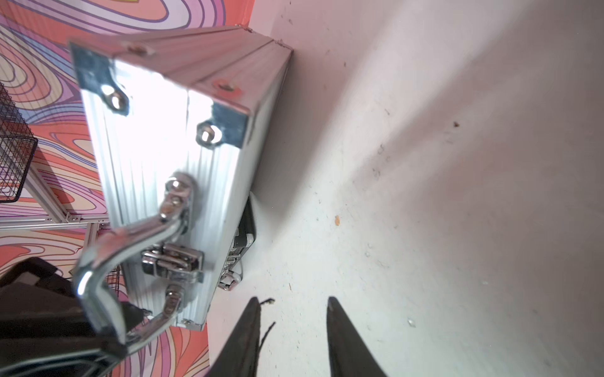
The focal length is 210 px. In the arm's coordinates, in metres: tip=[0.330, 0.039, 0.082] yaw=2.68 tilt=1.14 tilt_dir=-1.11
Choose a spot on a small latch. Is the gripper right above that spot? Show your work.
Small latch: at (173, 262)
Going straight down, the gripper lands at: (396, 284)
Offset right in the image ~ -0.051 m
Offset up in the image ~ 0.014 m
Image right, in the arm's axes = (cos(yaw), sin(yaw)) = (cos(2.68), sin(2.68)) = (-0.895, 0.445)
Image up, in the arm's axes = (-sin(yaw), cos(yaw)) = (-0.445, -0.895)
Move = offset right * image right + offset up * image up = -0.051 * (-0.895, 0.445) + 0.014 * (-0.445, -0.895) = (0.039, -0.035) m
Goal = tip + move = (0.330, 0.039) + (0.039, -0.035) = (0.369, 0.004) m
Distance to move = sqrt(0.039**2 + (-0.035)**2) = 0.052 m
Lined up (within 0.02 m)? 0.052 >= 0.02, so no
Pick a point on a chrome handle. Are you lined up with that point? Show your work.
Chrome handle: at (158, 229)
Going straight down, the gripper lands at: (396, 284)
Offset right in the image ~ -0.022 m
Offset up in the image ~ 0.033 m
Image right, in the arm's axes = (cos(yaw), sin(yaw)) = (cos(2.68), sin(2.68)) = (-0.895, 0.445)
Image up, in the arm's axes = (-sin(yaw), cos(yaw)) = (-0.445, -0.895)
Move = offset right * image right + offset up * image up = -0.022 * (-0.895, 0.445) + 0.033 * (-0.445, -0.895) = (0.005, -0.039) m
Goal = tip + move = (0.330, 0.039) + (0.005, -0.039) = (0.335, 0.000) m
Distance to move = sqrt(0.005**2 + (-0.039)**2) = 0.039 m
Lined up (within 0.02 m)? 0.039 >= 0.02, so no
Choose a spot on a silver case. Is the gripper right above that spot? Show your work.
Silver case: at (173, 71)
Going straight down, the gripper lands at: (396, 284)
Offset right in the image ~ -0.005 m
Offset up in the image ~ 0.091 m
Image right, in the arm's axes = (cos(yaw), sin(yaw)) = (cos(2.68), sin(2.68)) = (-0.895, 0.445)
Image up, in the arm's axes = (-sin(yaw), cos(yaw)) = (-0.445, -0.895)
Move = offset right * image right + offset up * image up = -0.005 * (-0.895, 0.445) + 0.091 * (-0.445, -0.895) = (-0.036, -0.084) m
Goal = tip + move = (0.330, 0.039) + (-0.036, -0.084) = (0.294, -0.045) m
Distance to move = sqrt((-0.036)**2 + (-0.084)**2) = 0.091 m
Lined up (within 0.02 m)? 0.091 >= 0.02, so no
